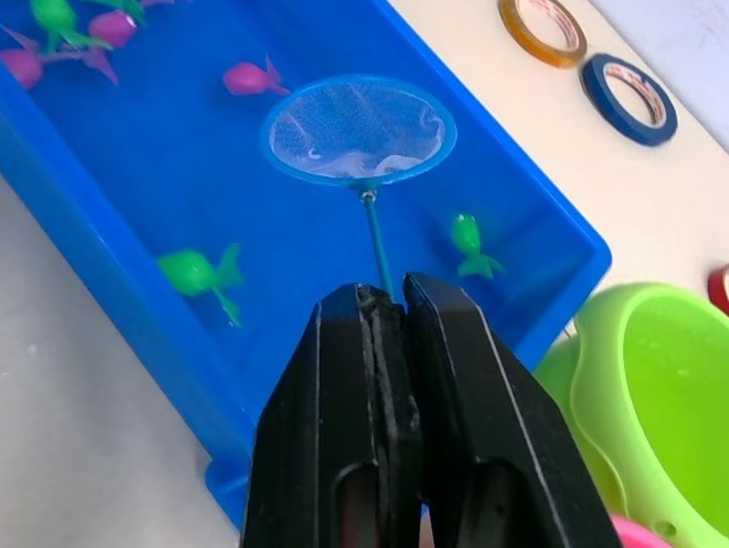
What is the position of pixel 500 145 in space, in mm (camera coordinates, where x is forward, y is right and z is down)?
(262, 69, -65)

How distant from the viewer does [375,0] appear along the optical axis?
0.271 m

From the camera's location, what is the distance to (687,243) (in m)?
0.445

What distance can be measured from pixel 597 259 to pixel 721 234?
1.029 feet

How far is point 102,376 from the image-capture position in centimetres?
20.7

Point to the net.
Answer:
(359, 129)

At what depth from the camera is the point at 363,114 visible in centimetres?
21.2

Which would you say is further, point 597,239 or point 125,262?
point 597,239

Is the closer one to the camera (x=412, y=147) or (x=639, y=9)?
(x=412, y=147)

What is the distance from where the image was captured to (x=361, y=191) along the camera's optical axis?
0.630 feet

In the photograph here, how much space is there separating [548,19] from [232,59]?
383 mm

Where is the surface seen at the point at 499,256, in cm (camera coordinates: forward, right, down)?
(28.7, 7.4, -1.0)

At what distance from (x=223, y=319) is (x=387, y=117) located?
0.111 m

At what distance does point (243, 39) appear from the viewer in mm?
304

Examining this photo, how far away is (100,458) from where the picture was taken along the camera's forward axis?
7.68 inches

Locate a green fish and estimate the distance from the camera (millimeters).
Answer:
(468, 242), 288 millimeters

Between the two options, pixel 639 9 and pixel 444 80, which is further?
pixel 639 9

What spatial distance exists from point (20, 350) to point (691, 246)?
48.4cm

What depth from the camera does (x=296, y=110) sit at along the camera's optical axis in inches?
8.25
